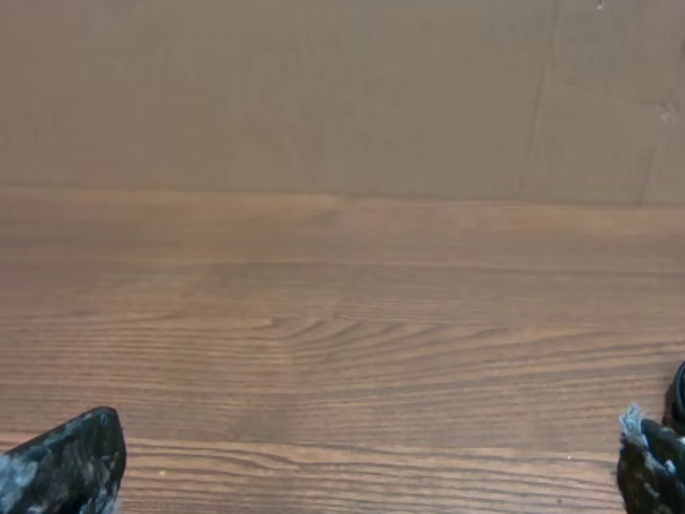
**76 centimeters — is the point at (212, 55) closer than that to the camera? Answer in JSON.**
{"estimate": true}

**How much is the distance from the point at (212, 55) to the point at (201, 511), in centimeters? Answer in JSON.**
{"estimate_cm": 46.8}

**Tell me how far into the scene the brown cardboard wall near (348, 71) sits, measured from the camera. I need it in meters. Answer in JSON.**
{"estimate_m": 0.561}

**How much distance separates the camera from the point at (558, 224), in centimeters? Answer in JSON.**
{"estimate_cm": 55.1}

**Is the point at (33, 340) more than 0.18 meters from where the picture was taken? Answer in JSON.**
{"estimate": true}

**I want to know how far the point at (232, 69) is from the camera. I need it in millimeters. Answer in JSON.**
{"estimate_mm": 573}

